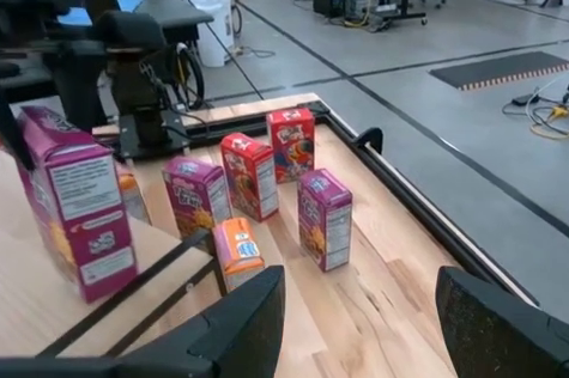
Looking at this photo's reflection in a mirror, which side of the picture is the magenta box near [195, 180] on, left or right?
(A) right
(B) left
A

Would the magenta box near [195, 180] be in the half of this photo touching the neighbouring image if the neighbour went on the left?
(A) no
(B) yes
B

